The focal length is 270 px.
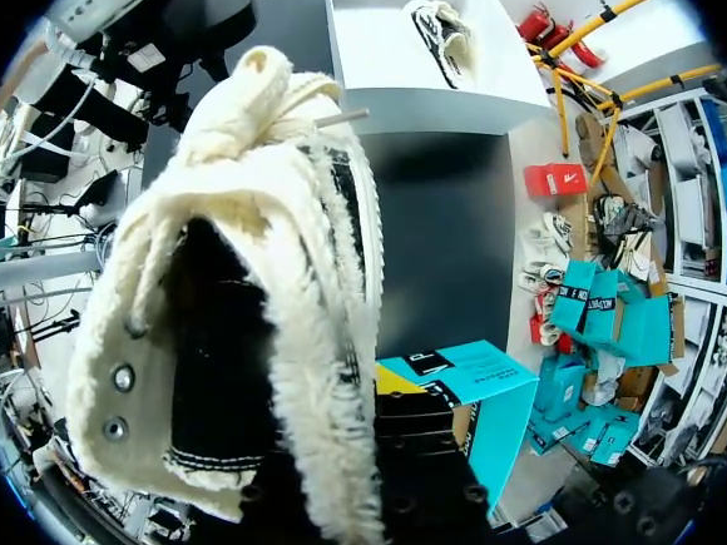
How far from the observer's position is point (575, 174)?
39.42 inches

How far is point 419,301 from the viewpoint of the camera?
0.41 meters

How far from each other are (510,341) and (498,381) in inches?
47.10

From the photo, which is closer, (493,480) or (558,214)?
(493,480)

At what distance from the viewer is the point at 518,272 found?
1216 mm

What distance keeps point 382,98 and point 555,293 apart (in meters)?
1.34

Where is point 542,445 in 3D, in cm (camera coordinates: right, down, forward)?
(112.6, 109.7, 110.6)

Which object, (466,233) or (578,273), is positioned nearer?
(466,233)

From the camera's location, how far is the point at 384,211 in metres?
0.39

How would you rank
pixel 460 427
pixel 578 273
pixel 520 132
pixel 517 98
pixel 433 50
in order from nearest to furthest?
pixel 517 98 < pixel 433 50 < pixel 460 427 < pixel 578 273 < pixel 520 132

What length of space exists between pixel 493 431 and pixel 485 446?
0.155ft

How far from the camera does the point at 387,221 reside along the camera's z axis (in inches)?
15.30

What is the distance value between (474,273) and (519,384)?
19.7cm

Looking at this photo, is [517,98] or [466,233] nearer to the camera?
[517,98]

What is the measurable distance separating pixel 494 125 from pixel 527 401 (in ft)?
1.39

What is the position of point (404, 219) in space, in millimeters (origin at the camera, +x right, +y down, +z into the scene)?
(61, -80, 390)

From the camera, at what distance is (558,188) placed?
1.00 m

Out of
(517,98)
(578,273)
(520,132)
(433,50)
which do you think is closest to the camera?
(517,98)

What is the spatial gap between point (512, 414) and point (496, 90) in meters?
0.54

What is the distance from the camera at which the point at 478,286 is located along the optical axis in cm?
41.2

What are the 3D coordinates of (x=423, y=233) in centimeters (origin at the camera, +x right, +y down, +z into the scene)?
(9.1, -6.0, 39.5)

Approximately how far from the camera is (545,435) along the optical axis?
109.3 cm

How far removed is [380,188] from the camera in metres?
0.38
